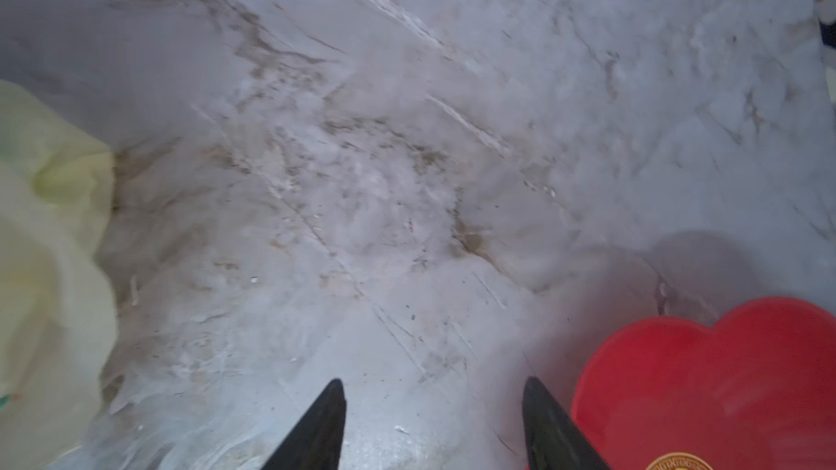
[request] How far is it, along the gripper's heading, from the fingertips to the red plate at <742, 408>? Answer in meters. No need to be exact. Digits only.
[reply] 0.06
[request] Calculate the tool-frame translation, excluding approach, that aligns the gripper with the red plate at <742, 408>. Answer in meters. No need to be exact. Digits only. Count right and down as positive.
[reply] [0.19, 0.10]
